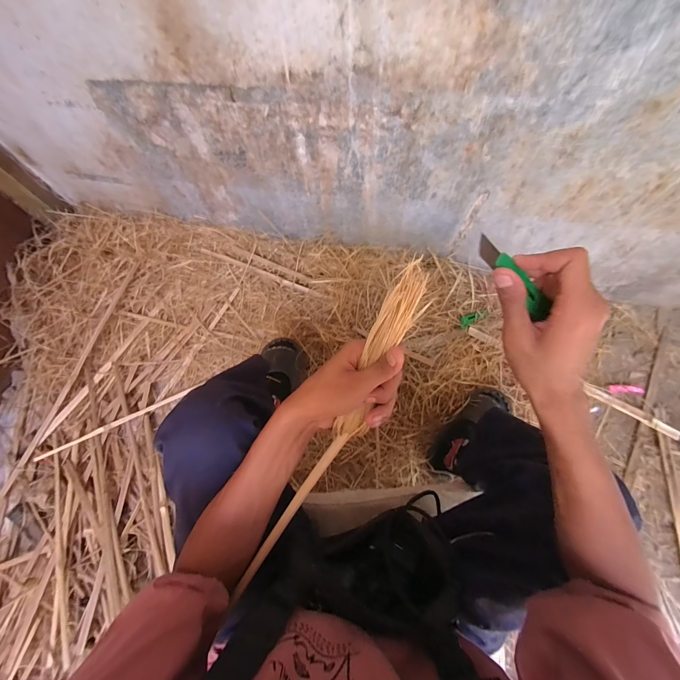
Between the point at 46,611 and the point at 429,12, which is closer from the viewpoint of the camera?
the point at 429,12

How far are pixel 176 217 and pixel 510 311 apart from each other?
1022mm

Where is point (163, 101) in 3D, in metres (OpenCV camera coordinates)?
(-0.355, -0.479, 0.654)

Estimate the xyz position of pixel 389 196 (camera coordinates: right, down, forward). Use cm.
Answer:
(12.0, -34.9, 79.4)

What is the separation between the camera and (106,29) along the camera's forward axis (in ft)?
1.824

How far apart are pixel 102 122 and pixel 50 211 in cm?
41.6

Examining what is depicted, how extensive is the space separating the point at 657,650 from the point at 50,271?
59.15 inches

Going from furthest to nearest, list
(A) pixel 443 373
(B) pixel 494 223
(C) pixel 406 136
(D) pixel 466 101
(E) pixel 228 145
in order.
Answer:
(A) pixel 443 373 → (B) pixel 494 223 → (E) pixel 228 145 → (C) pixel 406 136 → (D) pixel 466 101

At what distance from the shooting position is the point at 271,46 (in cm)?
53.7

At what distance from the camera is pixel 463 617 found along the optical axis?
46.1 centimetres

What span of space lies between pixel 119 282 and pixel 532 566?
1.228m

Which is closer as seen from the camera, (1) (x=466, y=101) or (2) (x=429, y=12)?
(2) (x=429, y=12)

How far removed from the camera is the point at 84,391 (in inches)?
39.29

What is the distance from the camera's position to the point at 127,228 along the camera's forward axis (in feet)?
3.208

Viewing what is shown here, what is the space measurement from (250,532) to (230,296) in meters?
0.811

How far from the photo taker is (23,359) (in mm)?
1032

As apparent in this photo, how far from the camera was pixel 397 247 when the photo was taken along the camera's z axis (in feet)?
3.185

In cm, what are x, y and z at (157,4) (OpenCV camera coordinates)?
(-28.6, -52.6, 51.1)

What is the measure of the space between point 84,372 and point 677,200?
1.565m

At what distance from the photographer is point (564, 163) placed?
63.9 centimetres

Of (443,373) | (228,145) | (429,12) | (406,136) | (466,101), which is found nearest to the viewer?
(429,12)

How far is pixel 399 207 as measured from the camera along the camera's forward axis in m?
0.821

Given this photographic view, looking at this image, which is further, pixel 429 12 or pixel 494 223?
pixel 494 223
